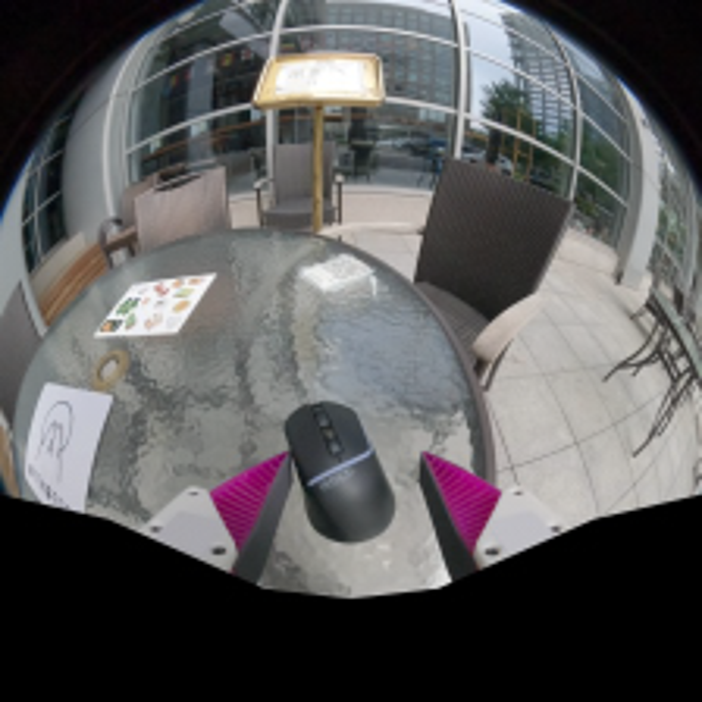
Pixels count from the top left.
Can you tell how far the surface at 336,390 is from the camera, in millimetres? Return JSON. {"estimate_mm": 262}
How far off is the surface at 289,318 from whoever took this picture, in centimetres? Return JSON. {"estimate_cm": 33.6}
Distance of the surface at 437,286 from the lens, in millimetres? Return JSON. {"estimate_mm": 1045}
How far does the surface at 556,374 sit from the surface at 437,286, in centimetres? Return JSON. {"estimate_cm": 101.1}
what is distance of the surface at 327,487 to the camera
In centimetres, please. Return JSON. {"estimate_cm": 15.9}
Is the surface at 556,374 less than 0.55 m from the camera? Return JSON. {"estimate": false}
